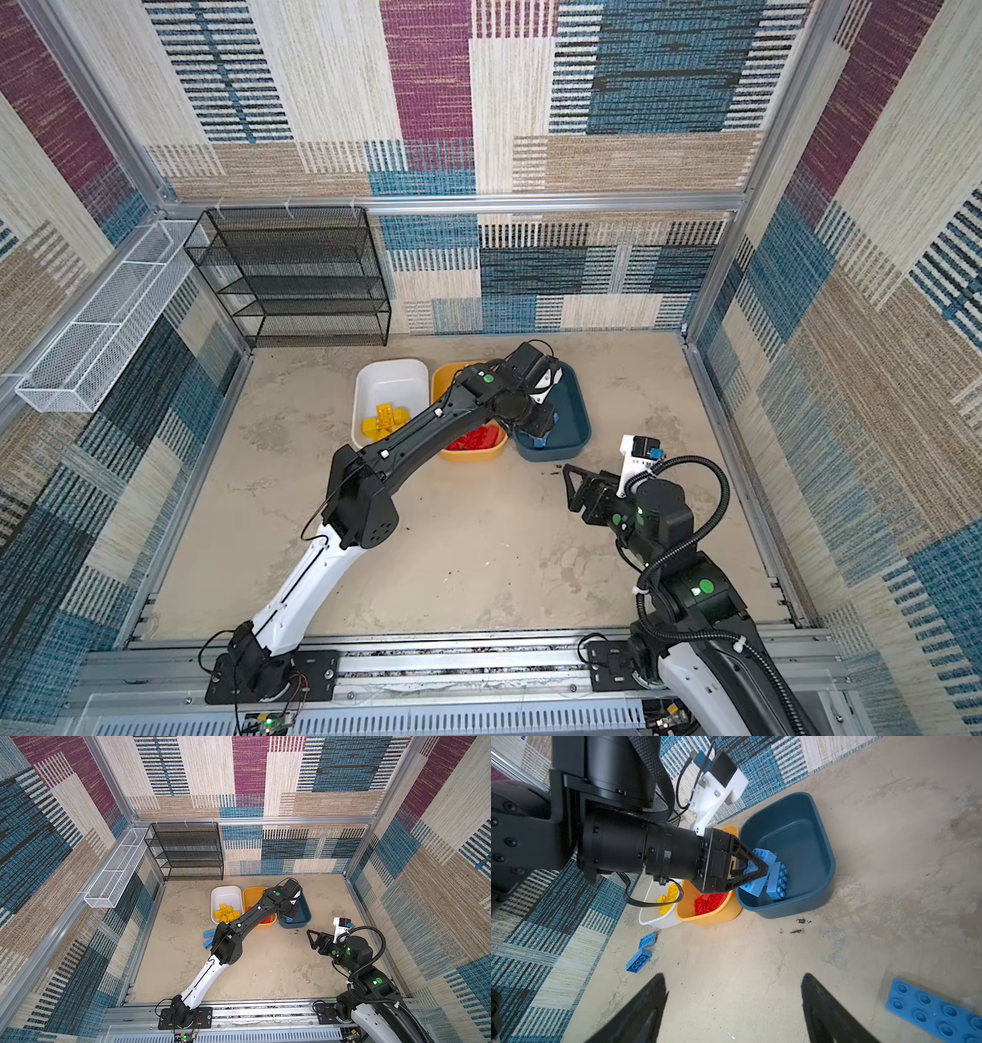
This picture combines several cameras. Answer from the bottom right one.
Along the gripper frame's vertical axis, how far is the flat blue lego plate at pixel (937, 1012) from where the gripper points? -> down by 0.084 metres
remaining end effector advance to the flat blue lego plate at pixel (937, 1012)? -> 0.036 metres
The flat blue lego plate at pixel (937, 1012) is on the left or the right of the end effector? -> right
